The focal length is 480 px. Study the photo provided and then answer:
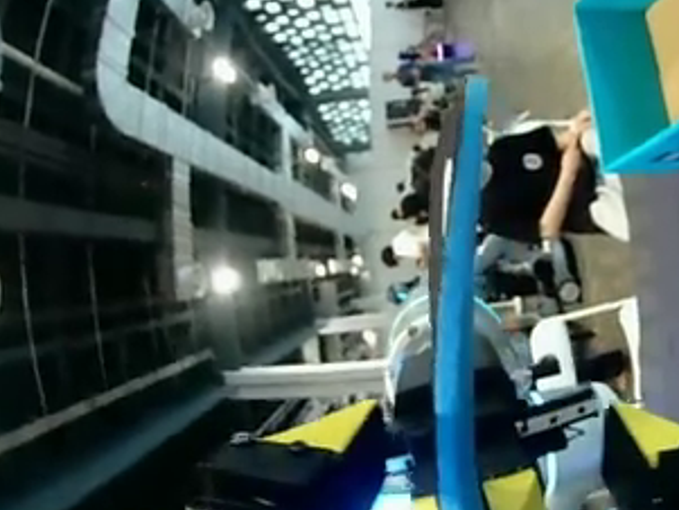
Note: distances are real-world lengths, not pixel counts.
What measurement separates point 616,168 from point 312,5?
792.7cm

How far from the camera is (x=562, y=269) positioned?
3.334 m

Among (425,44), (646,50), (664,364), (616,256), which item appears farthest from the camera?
(425,44)

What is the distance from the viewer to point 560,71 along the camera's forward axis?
315.9 cm

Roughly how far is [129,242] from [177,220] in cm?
92.1

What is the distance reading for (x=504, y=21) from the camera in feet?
15.594

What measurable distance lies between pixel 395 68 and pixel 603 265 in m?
5.568

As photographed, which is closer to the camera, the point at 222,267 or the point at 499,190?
the point at 499,190

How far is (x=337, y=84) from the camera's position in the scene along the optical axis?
26.070 feet

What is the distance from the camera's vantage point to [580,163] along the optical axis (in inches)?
60.92

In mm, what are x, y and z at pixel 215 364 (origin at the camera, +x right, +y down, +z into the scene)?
(-1992, 1645, 7084)

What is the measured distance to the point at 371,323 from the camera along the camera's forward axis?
7.748 m

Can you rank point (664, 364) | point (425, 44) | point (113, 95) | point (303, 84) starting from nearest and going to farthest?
point (664, 364) < point (113, 95) < point (425, 44) < point (303, 84)

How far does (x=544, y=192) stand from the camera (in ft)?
5.615

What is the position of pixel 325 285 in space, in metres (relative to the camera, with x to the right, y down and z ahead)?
(-0.245, 0.523, 8.303)

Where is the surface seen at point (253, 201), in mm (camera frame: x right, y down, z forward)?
(-1507, -877, 8109)

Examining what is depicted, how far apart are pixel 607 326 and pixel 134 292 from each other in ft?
17.338

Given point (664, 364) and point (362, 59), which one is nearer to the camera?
point (664, 364)

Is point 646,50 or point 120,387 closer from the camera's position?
point 646,50

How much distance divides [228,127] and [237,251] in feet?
6.551

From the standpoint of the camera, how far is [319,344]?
8181 mm

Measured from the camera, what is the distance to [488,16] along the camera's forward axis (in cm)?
542.9

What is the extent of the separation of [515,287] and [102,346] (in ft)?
15.180
